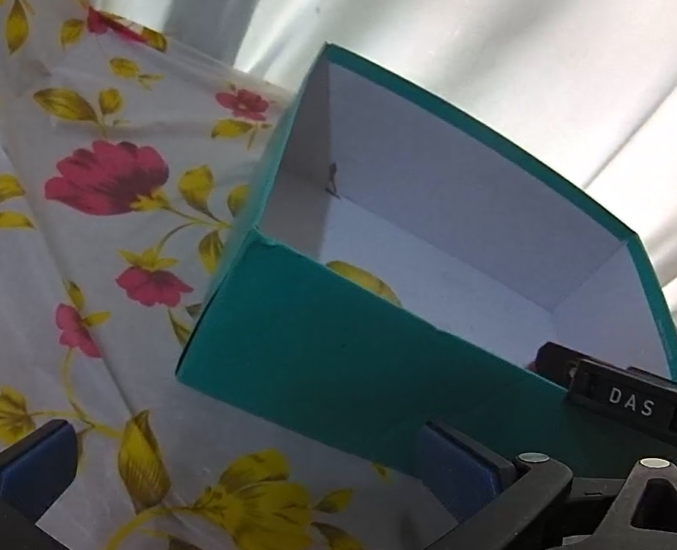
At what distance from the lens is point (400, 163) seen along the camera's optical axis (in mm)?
396

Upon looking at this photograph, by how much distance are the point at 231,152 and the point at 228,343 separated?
0.663 feet

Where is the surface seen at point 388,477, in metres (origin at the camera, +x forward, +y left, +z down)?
(0.286, -0.029, 0.107)

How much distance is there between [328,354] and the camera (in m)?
0.23

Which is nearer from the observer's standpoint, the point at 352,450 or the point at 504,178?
the point at 352,450

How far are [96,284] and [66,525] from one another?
0.13 m

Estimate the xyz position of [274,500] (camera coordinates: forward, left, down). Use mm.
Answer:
(247, 28, 106)

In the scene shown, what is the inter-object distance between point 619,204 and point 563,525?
0.52m

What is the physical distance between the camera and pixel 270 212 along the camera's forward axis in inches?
14.57

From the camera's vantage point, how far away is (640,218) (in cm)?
52.8

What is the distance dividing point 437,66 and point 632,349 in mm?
275

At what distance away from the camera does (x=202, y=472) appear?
0.24m

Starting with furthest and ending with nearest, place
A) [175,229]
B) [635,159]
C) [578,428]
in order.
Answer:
[635,159] > [175,229] > [578,428]

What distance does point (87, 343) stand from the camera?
0.765 feet

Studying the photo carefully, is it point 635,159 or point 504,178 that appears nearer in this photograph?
point 504,178

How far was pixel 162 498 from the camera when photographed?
0.720 ft

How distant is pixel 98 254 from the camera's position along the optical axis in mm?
285

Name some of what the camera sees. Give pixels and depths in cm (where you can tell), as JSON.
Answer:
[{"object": "yellow fruit", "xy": [362, 275]}, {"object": "box", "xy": [318, 364], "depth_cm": 23.4}]
